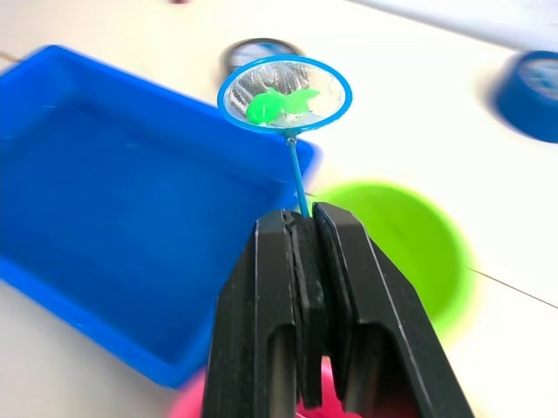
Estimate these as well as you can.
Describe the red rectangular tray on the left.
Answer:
The rectangular tray on the left is blue, not red.
How far away from the viewer does pixel (317, 97) sit? In centimeters, please. Tell me briefly.
Answer:
I'd estimate 18.6 cm.
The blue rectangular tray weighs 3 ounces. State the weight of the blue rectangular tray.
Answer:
The blue rectangular tray weighs 3 ounces.
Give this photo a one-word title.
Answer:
Scooped
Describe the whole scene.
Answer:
A black gripper holds a small blue-rimmed net with a bright green toy in it above a pale surface. A blue rectangular tray is on the left, with a lime green round container to the right and something pink partly hidden below the gripper. A round blue object sits near the right edge, and a dark round object is behind the net.
What distance is the tiny green toy fish at (276, 102) from the camera at? In centimeters, please. Tell me briefly.
Answer:
Depth: 19.1 cm.
